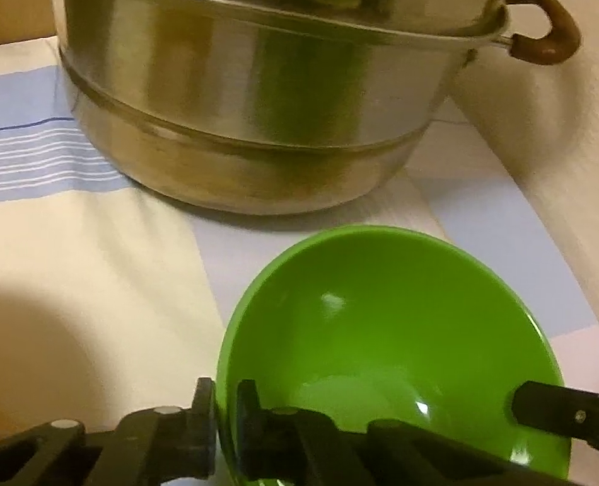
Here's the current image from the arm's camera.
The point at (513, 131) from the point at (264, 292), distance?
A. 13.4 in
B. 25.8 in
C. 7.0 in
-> A
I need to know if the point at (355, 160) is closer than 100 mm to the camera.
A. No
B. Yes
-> A
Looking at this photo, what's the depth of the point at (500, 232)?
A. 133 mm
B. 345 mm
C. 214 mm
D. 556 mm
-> B
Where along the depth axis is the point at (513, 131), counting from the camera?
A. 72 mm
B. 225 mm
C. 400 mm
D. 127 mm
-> C
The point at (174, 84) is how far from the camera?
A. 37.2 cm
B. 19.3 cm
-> B
